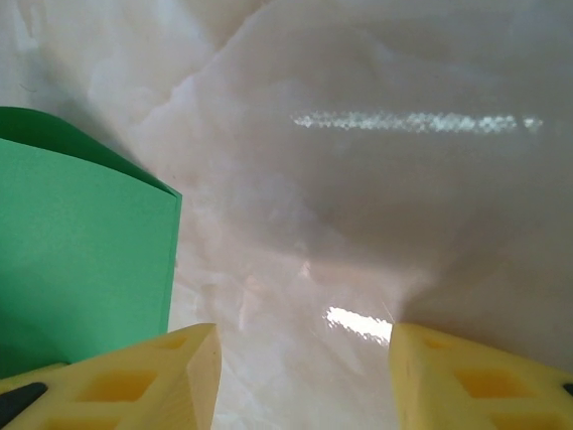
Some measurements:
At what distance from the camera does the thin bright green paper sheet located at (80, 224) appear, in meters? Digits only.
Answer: 0.137
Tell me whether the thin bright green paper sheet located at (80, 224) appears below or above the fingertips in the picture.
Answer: above
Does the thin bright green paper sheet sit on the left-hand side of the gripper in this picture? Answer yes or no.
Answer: yes
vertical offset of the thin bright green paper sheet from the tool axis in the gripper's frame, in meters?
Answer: up by 0.003
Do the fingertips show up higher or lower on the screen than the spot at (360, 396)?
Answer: higher
